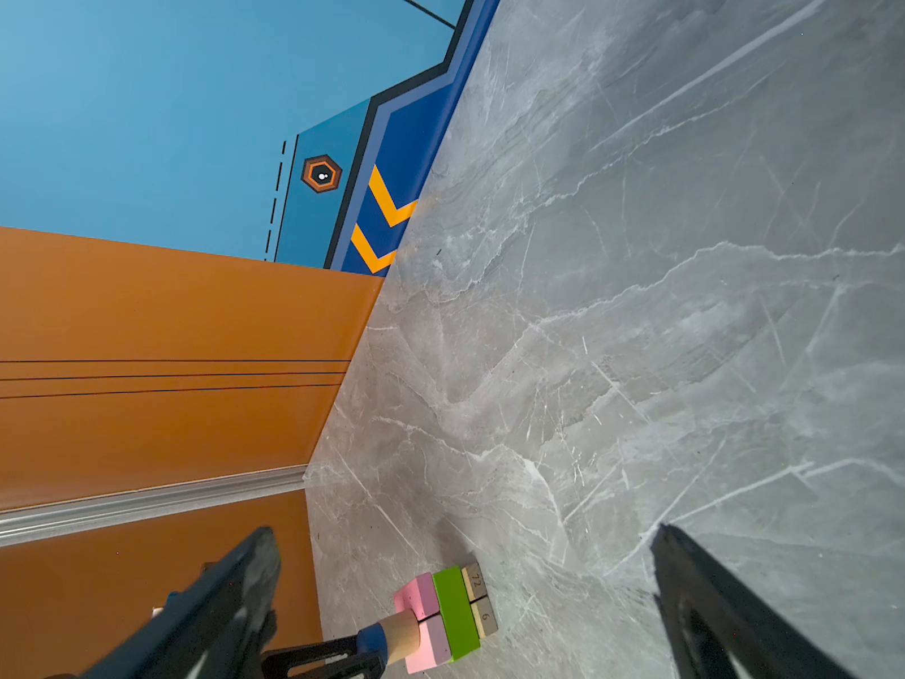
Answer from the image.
How far away does the tower @ column 447, row 611 sit from the point where this was shot? I need it in meters. Digits only.
0.325
Where's the tower @ column 447, row 611 relative to the claw, left or right?
left
Would you say the end effector should go up or down, in its camera view, to point directly at the tower @ column 447, row 611?
down
